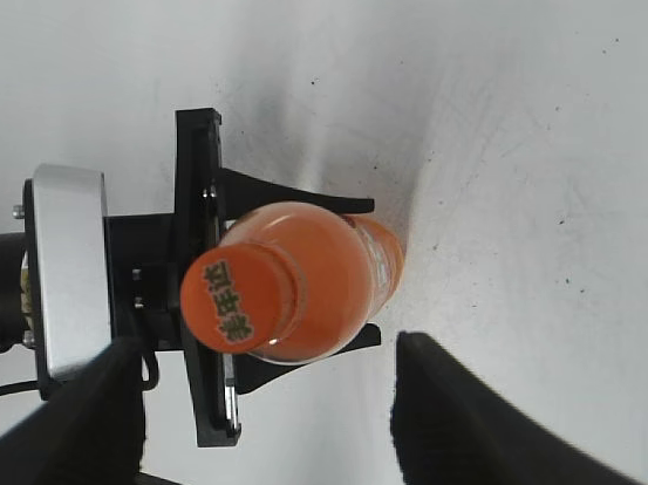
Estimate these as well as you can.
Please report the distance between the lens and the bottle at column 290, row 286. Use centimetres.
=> Depth: 15.4 cm.
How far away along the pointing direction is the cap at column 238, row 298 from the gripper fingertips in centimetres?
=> 2.9 cm in the pointing direction.
